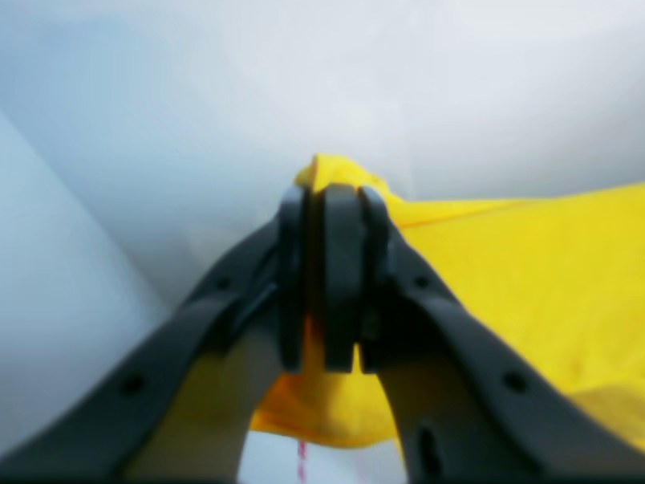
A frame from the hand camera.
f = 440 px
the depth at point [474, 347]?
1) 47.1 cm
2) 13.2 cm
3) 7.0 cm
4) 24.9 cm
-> 3)
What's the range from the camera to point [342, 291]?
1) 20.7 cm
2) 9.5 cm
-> 2)
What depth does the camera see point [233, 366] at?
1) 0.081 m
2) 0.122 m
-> 1)
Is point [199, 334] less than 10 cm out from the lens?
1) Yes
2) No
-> 1)
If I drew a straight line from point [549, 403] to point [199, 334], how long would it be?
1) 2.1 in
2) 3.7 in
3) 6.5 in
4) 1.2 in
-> 1)
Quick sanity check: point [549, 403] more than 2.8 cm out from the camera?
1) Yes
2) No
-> 1)
